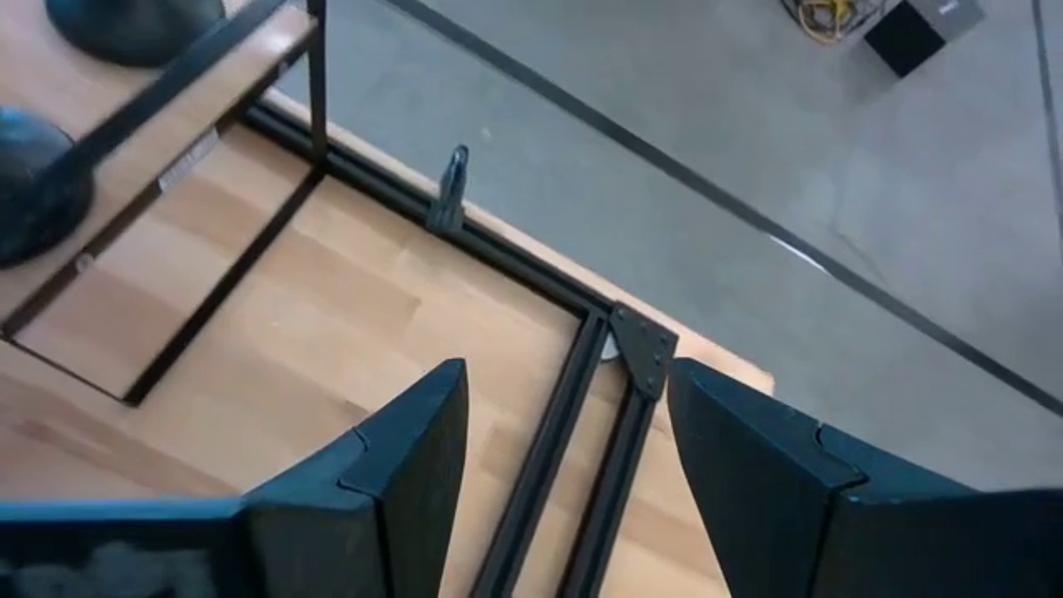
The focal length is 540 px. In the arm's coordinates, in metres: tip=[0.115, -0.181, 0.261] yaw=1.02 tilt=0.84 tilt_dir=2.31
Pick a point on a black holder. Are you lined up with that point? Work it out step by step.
Black holder: at (130, 32)
Going straight down, the gripper lands at: (421, 499)
Gap right in the picture ≈ -0.160 m
Gap up in the picture ≈ 0.173 m
Picture right, in the arm's axes = (cos(yaw), sin(yaw)) = (cos(1.02), sin(1.02)) = (0.523, 0.852)
Picture up, in the arm's axes = (-sin(yaw), cos(yaw)) = (-0.852, 0.523)
Move = gap right * picture right + gap up * picture up = -0.160 * (0.523, 0.852) + 0.173 * (-0.852, 0.523) = (-0.231, -0.046) m
Goal = tip + move = (0.115, -0.181) + (-0.231, -0.046) = (-0.116, -0.227) m
Length of the move = sqrt((-0.231)^2 + (-0.046)^2) = 0.236 m
Lined up (within 0.02 m)? 0.236 >= 0.02, so no
